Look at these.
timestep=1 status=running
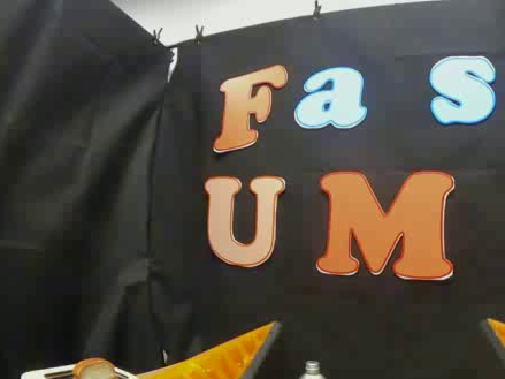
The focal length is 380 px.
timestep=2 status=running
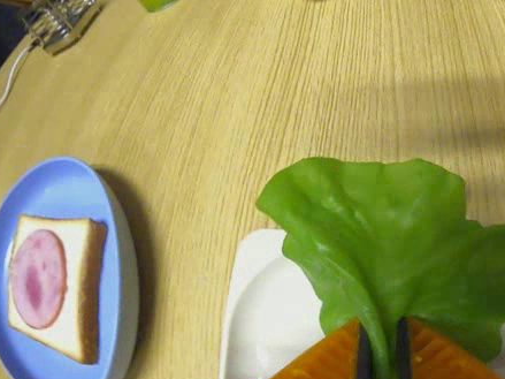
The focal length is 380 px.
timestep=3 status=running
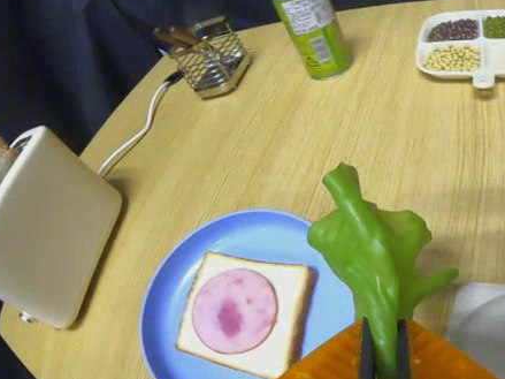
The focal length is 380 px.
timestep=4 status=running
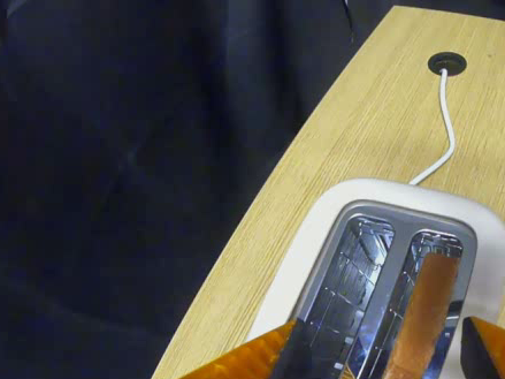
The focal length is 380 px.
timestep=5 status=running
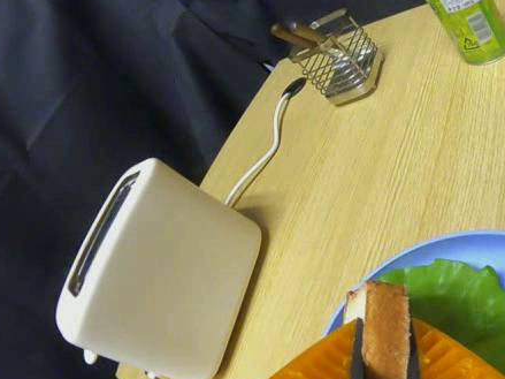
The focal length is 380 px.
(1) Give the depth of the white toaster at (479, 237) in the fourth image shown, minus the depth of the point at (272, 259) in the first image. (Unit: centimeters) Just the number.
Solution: -96
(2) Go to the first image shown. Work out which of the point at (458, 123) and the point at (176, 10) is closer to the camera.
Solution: point at (458, 123)
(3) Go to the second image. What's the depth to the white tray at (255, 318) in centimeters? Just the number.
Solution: 18
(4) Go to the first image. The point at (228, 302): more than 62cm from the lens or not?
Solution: yep
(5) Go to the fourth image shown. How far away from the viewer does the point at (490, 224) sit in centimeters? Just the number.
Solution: 17
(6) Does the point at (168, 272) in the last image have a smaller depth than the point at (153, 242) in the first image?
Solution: yep
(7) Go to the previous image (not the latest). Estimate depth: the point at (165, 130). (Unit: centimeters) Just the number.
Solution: 75
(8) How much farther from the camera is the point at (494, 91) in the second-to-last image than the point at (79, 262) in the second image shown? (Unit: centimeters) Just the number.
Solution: 17
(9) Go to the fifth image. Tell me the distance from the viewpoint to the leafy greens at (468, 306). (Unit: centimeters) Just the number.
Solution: 17
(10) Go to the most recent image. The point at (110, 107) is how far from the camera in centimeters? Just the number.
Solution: 96
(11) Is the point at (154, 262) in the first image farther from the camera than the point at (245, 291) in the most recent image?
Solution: yep
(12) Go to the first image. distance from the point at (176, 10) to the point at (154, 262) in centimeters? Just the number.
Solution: 201
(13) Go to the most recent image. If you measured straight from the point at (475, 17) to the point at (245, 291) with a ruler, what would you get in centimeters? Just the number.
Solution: 40
